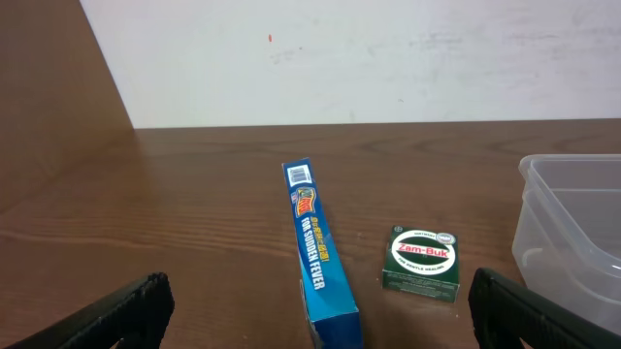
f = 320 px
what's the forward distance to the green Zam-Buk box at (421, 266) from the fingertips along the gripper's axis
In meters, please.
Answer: around 0.139 m
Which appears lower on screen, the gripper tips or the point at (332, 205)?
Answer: the gripper tips
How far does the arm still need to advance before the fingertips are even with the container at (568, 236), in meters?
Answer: around 0.088 m
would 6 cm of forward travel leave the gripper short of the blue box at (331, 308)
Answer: no
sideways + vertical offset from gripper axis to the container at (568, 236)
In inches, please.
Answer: right 6.3 in; down 1.9 in
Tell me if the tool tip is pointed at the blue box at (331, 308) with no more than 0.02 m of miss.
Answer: no
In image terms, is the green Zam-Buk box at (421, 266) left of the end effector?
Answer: no
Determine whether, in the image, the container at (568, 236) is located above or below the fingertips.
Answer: above
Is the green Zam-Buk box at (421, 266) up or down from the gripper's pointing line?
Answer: down
